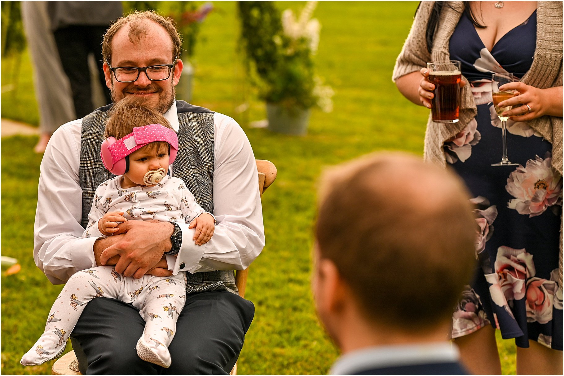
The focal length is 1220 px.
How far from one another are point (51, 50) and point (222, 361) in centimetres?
970

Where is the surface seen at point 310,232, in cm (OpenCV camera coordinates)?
(25, 38, 1048)

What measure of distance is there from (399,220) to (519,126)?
9.58ft

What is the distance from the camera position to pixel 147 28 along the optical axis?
489cm

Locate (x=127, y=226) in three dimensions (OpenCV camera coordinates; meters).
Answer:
(-0.56, 0.14, 4.41)

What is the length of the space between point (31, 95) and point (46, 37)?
6.24 metres

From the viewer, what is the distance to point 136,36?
15.9ft

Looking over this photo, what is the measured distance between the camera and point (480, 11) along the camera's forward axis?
16.8 ft

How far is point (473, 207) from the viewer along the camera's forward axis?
5.16 meters

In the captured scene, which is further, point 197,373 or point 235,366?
point 235,366

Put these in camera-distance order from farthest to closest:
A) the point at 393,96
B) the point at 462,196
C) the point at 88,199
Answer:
1. the point at 393,96
2. the point at 88,199
3. the point at 462,196

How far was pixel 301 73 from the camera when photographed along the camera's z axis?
52.0ft

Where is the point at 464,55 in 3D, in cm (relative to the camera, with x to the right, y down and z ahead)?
(76, -55, 508)

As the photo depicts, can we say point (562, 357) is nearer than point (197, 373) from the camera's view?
No

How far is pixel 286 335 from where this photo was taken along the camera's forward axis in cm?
743

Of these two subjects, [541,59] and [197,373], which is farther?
[541,59]

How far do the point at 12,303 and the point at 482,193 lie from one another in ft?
12.8

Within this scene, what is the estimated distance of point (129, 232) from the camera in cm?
436

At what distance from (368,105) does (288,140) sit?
199 inches

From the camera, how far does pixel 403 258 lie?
7.14 feet

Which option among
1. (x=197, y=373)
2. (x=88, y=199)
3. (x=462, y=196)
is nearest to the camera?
(x=462, y=196)

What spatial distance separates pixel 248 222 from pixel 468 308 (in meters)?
1.11

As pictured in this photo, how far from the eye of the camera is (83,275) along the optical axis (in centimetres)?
425
